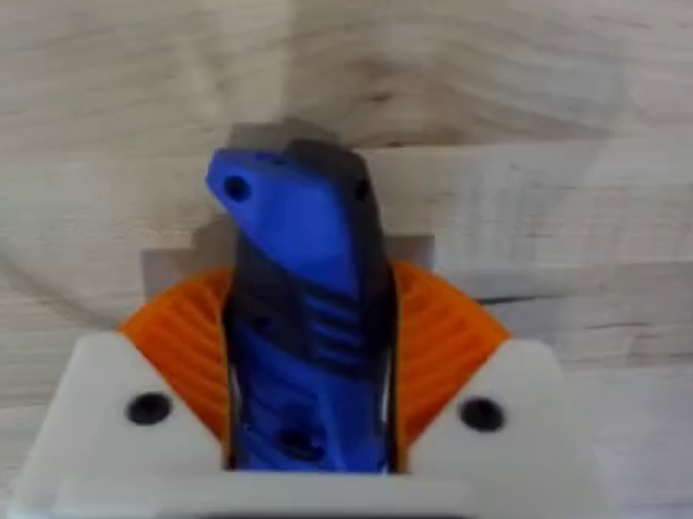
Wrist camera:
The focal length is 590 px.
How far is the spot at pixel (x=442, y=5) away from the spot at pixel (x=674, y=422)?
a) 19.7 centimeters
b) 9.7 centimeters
a)

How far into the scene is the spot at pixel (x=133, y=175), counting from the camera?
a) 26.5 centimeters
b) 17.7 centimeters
b)

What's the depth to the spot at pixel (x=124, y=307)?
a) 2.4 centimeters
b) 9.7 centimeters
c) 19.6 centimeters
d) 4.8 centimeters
c)

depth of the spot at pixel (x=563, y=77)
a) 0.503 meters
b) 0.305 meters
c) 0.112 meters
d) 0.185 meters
d)

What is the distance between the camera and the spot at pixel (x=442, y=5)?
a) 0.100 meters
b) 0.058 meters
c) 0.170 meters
c)

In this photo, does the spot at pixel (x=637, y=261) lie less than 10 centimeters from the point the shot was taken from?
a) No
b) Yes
a)

